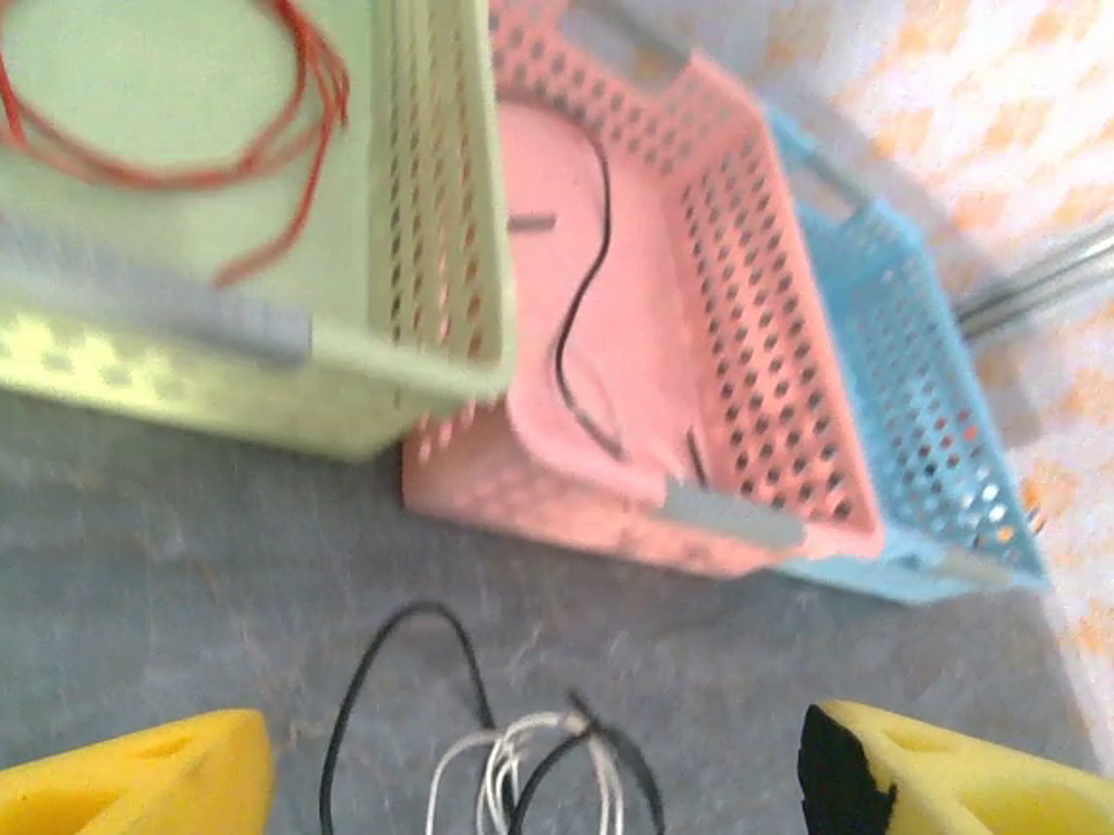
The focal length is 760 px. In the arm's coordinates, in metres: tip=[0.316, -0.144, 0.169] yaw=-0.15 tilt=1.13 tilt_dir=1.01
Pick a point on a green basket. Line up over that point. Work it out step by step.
Green basket: at (447, 231)
Where the gripper would land: (154, 827)
Offset right in the picture ≈ 0.037 m
Offset up in the picture ≈ 0.192 m
Picture right, in the arm's axes = (cos(yaw), sin(yaw)) = (cos(-0.15), sin(-0.15)) = (0.989, -0.149)
Picture up, in the arm's axes = (-sin(yaw), cos(yaw)) = (0.149, 0.989)
Move = offset right × picture right + offset up × picture up = 0.037 × (0.989, -0.149) + 0.192 × (0.149, 0.989) = (0.065, 0.184) m
Target = tip + move = (0.316, -0.144) + (0.065, 0.184) = (0.381, 0.040) m
Distance to move = √(0.065² + 0.184²) = 0.195 m
Lined up before the move (within 0.02 m)? 0.195 ≥ 0.02, so no
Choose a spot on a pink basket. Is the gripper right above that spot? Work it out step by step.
Pink basket: at (764, 310)
Where the gripper would land: (154, 827)
Offset right in the picture ≈ 0.240 m
Offset up in the picture ≈ 0.265 m
Picture right, in the arm's axes = (cos(yaw), sin(yaw)) = (cos(-0.15), sin(-0.15)) = (0.989, -0.149)
Picture up, in the arm's axes = (-sin(yaw), cos(yaw)) = (0.149, 0.989)
Move = offset right × picture right + offset up × picture up = 0.240 × (0.989, -0.149) + 0.265 × (0.149, 0.989) = (0.277, 0.226) m
Target = tip + move = (0.316, -0.144) + (0.277, 0.226) = (0.593, 0.082) m
Distance to move = √(0.277² + 0.226²) = 0.357 m
Lined up (within 0.02 m)? 0.357 ≥ 0.02, so no
